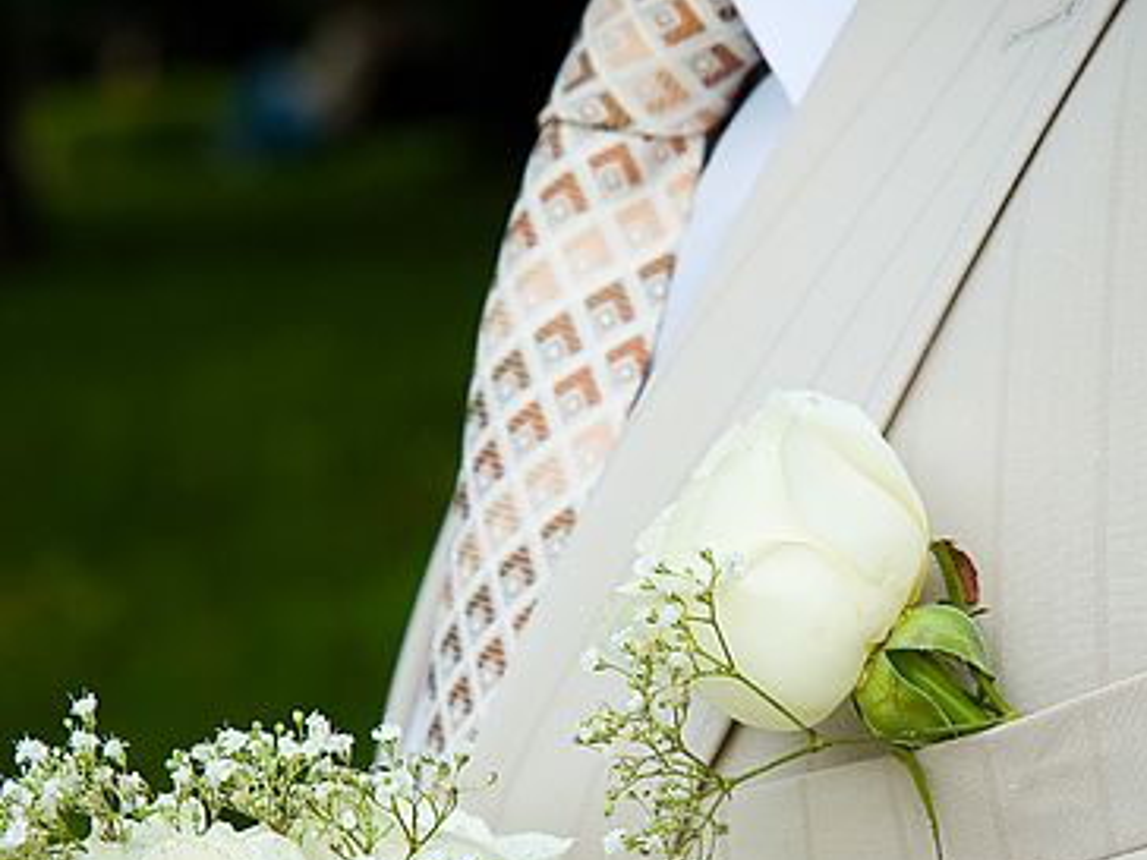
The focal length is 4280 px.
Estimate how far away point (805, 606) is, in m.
0.797
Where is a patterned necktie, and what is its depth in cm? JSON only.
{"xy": [578, 288], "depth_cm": 98.0}
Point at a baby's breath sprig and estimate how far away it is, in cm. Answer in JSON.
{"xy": [663, 719], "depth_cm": 86.0}
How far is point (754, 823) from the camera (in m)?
0.858
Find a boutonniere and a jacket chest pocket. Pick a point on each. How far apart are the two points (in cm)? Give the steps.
Boutonniere: pixel (789, 625), depth ≈ 79.9 cm
Jacket chest pocket: pixel (984, 808), depth ≈ 82.7 cm
Difference across the image ≈ 5.1 cm
Depth difference = 82.7 - 79.9 = 2.8 cm
Straight-line distance = √(difference across the image² + depth difference²) = √(5.1² + 2.8²) = 5.8 cm
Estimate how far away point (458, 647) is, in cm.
97.5
